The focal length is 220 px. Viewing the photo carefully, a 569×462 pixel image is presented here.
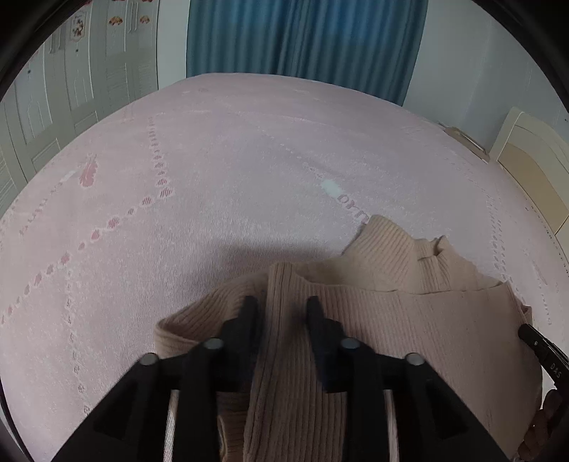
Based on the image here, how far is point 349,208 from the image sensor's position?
9.62 inches

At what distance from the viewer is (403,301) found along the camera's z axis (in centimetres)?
15.3

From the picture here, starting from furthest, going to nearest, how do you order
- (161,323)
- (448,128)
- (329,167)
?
1. (448,128)
2. (329,167)
3. (161,323)

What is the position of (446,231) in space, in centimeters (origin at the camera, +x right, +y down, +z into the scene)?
(23.6, -2.2, 25.0)

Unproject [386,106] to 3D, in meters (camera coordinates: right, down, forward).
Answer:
(0.528, -0.707, 0.841)

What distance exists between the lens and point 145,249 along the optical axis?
0.571ft

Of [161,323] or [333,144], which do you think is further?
[333,144]

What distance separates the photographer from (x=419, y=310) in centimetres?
14.8

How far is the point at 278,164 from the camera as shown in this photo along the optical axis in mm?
284

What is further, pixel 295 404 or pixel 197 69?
pixel 197 69

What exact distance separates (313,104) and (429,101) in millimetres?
1666

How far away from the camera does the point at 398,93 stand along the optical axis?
132.3 cm

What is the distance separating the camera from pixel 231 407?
8.5 centimetres

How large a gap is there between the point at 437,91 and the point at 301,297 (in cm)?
222.1

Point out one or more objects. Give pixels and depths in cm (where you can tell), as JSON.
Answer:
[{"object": "cream headboard", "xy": [533, 160]}, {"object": "beige ribbed knit sweater", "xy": [409, 320], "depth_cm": 14.1}, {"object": "pink bedspread", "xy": [231, 178], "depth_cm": 25.3}]

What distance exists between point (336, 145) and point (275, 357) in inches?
14.37

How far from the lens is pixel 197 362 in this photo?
0.212 feet

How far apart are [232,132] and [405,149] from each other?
0.392 m
